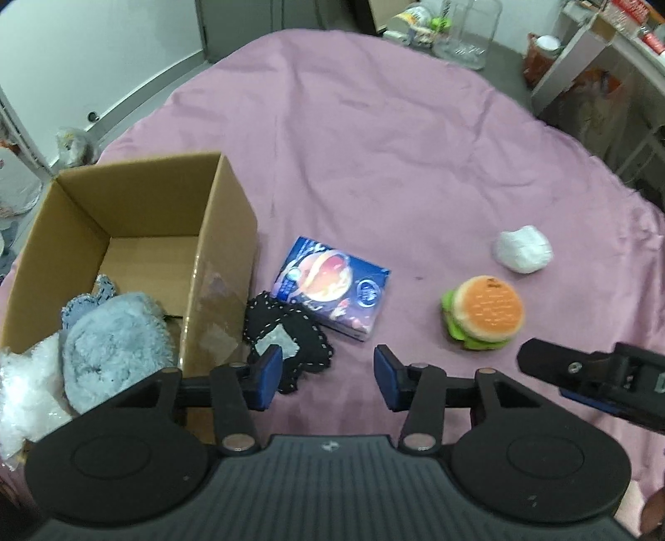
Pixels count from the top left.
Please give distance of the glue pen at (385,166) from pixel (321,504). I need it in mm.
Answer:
not in view
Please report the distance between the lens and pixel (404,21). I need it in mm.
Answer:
486 mm
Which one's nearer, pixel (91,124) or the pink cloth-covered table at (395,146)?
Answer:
the pink cloth-covered table at (395,146)
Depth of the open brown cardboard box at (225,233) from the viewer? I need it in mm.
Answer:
165 mm
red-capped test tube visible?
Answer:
no
